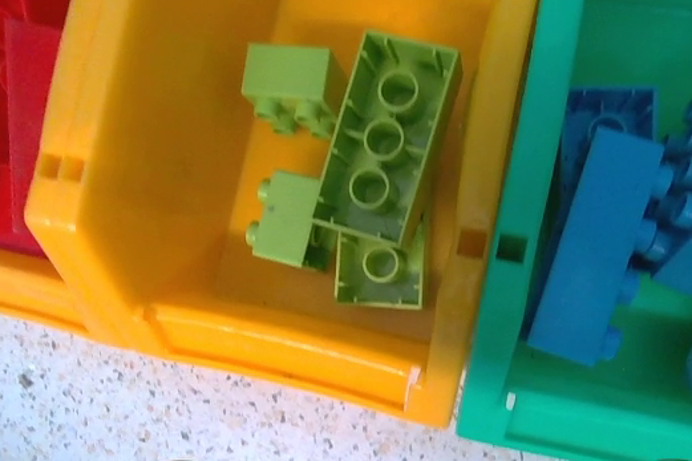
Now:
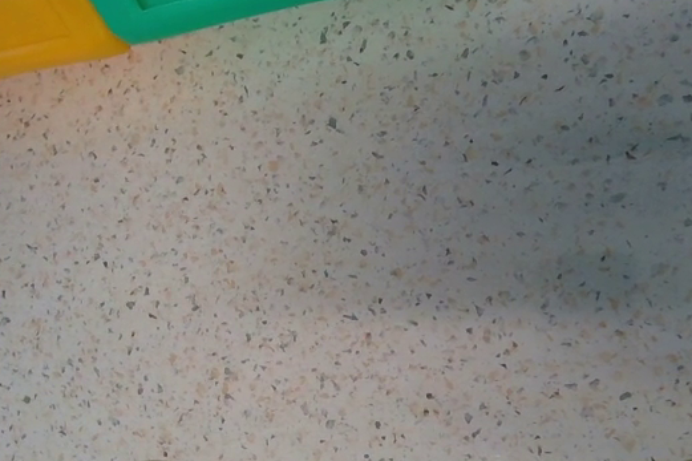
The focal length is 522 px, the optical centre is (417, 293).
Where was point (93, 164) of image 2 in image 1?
[326, 451]
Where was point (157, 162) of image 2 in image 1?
out of view
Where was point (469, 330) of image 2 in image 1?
out of view
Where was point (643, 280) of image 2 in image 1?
out of view
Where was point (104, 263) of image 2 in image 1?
out of view
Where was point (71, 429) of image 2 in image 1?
out of view
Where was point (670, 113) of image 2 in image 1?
out of view
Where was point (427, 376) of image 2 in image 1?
out of view
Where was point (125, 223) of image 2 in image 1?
out of view
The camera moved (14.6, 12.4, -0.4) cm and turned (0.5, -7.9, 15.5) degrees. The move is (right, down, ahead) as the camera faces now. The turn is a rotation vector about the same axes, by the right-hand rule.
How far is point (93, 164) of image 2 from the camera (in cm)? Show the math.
In image 1: (326, 451)
Lens distortion: small
With the camera's turn undone = (326, 451) rotated by (-0.5, 7.9, -15.5) degrees = (443, 463)
Disparity in x = 443 - 93 = 350 px
Pixels from centre = 443 - 417 = 26 px
Depth = (focal length * move right - pixels from centre * move ahead) / disparity = (522 * 14.6 - 26 * (-0.4)) / 350 = (7621.2 - (-10.4)) / 350 = 7631.6 / 350 = 21.8 cm
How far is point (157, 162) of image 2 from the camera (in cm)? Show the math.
In image 1: out of view, so can't triangulate
Estimated depth ≈ 20.6 cm
